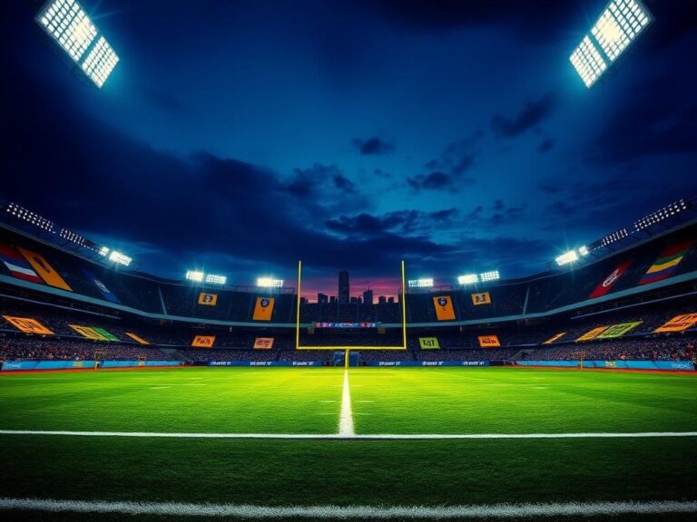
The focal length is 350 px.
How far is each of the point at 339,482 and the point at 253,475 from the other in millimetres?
773

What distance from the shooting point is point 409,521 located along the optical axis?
2168 mm

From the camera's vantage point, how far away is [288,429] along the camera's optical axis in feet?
16.3

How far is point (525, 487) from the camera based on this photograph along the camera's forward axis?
2.71m

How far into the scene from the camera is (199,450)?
3811 millimetres

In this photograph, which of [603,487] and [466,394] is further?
[466,394]

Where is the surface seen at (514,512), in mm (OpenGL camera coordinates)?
(1073, -1632, -2273)

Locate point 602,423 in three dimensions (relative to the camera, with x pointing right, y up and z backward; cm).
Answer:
(382, -245, -528)

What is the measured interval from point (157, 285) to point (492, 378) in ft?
185

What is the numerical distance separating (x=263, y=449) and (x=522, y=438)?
3131mm

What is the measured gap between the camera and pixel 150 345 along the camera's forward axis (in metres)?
47.8

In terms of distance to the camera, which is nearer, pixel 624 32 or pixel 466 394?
pixel 466 394

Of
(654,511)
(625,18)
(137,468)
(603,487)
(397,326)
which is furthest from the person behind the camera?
(397,326)

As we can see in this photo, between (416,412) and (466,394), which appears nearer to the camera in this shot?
(416,412)

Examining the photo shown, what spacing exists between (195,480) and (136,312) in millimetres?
53844

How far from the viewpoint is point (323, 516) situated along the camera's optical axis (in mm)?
2232

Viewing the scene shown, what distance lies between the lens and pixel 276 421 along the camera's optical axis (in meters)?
5.55

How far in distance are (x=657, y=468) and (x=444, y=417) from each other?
3.14 m

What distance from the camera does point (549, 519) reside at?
2176 mm

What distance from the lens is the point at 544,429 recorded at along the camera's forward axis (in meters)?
4.92

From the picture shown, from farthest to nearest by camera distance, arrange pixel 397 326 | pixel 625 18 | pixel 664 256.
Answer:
pixel 397 326, pixel 664 256, pixel 625 18

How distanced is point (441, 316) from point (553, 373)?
36062 millimetres

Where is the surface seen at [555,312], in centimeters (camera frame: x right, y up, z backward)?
(2791, -690, -4722)
